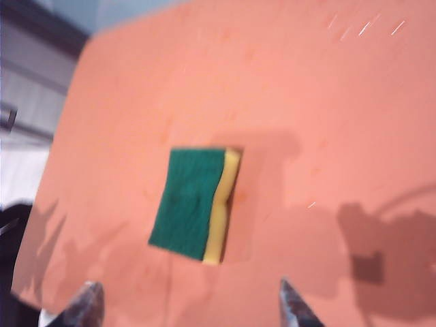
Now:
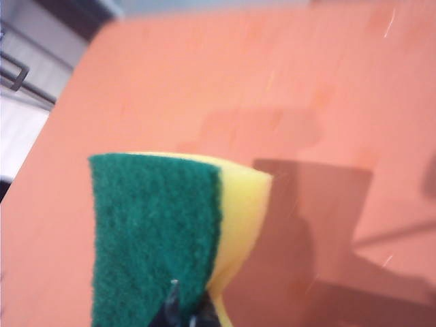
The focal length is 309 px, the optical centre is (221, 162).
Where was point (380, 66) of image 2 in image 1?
out of view
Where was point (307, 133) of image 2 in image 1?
[225, 44]
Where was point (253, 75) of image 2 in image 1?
[192, 25]
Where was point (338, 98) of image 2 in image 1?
[237, 20]
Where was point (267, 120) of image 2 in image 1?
[204, 46]
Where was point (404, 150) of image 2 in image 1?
[268, 33]
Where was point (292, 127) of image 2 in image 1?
[217, 44]
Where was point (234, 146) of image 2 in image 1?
[190, 67]
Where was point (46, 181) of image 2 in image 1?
[77, 140]
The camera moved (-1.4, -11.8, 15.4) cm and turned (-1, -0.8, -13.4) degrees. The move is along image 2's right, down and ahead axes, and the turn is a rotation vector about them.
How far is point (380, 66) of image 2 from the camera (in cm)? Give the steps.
Same point in image 1: out of view, so can't triangulate
Depth by eye ~ 19.0 cm
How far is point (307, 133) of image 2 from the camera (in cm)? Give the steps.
Same point in image 1: (225, 44)
Lens distortion: small
With the camera's turn undone = (225, 44) rotated by (1, 0.8, 13.4) degrees = (257, 42)
Parallax in y = 42 - 133 = -91 px
Pixels from centre = 42 - 162 = -120 px
Depth = (focal length * move down - pixels from centre * move ahead) / parallax = (309 * (-11.8) - (-120) * 15.4) / (-91) = (-3646.2 - (-1848)) / (-91) = -1798.2 / (-91) = 19.8 cm
